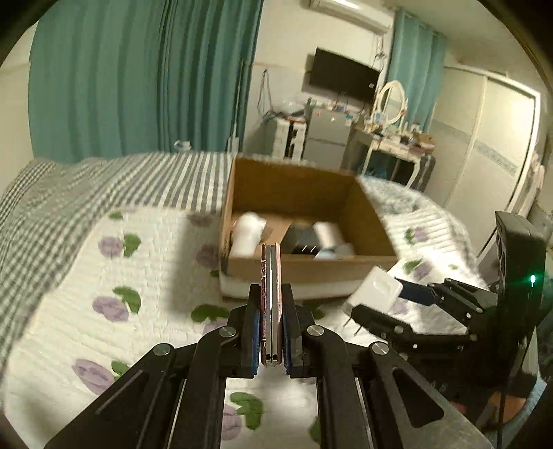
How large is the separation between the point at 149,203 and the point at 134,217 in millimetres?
41

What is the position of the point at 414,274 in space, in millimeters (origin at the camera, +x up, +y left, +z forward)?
(-74, -282, 336)

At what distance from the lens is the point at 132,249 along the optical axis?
26.8 cm

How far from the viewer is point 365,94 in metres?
1.670

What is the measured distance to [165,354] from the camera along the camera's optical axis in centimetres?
6.2

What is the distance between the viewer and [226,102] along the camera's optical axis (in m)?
1.774

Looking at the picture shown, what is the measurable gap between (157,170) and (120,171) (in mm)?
100

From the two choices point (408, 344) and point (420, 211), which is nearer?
point (408, 344)

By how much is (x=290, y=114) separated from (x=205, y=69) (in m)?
0.982

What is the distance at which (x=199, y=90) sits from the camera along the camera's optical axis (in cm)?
164.0

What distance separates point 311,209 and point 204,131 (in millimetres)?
1982

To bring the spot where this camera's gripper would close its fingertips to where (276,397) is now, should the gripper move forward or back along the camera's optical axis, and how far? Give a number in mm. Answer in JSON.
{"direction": "forward", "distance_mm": 53}

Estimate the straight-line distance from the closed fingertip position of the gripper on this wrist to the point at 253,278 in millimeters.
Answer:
88

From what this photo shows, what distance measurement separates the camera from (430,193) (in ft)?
6.293

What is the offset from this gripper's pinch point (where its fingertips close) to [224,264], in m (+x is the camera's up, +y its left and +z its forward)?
(0.008, 0.041, 0.072)

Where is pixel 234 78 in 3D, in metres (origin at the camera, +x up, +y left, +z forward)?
(1.528, 0.325, 1.623)

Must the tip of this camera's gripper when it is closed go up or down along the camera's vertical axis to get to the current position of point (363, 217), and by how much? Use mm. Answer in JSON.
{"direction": "up", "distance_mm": 65}

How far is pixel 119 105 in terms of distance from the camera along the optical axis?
3.215ft

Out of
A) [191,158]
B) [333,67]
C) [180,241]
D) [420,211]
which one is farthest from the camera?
[333,67]

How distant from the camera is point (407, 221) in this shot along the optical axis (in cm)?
42.1

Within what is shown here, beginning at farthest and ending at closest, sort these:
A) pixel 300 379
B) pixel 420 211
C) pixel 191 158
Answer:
pixel 191 158, pixel 420 211, pixel 300 379

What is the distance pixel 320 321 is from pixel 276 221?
186mm

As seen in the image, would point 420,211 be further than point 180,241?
Yes

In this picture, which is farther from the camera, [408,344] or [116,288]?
[116,288]

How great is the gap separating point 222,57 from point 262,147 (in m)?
1.067

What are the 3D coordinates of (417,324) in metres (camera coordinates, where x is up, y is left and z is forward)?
(-0.141, -0.240, 0.258)

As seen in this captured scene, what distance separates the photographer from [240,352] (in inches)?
2.85
